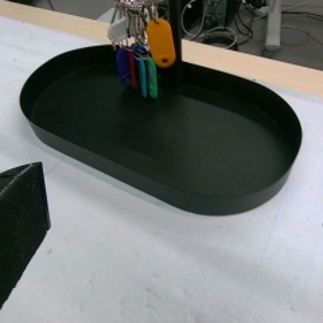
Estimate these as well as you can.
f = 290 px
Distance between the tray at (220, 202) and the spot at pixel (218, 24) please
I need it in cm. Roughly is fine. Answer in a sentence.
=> Going straight from the tray at (220, 202) to the spot at pixel (218, 24) covers 175 centimetres.
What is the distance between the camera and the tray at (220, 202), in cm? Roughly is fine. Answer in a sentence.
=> The photo places the tray at (220, 202) at a depth of 23 centimetres.
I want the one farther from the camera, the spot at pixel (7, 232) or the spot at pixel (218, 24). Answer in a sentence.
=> Between the spot at pixel (218, 24) and the spot at pixel (7, 232), the one that lies farther from the camera is the spot at pixel (218, 24).
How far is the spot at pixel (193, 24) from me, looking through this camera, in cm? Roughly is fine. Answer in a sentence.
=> The camera sees the spot at pixel (193, 24) at a depth of 173 centimetres.
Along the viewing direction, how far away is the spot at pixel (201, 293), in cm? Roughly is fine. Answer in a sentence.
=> The camera is separated from the spot at pixel (201, 293) by 21 centimetres.
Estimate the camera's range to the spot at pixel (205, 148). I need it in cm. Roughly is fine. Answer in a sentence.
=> The z-distance from the camera to the spot at pixel (205, 148) is 29 centimetres.
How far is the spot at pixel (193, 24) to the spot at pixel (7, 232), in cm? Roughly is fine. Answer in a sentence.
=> distance from the spot at pixel (193, 24) to the spot at pixel (7, 232) is roughly 187 centimetres
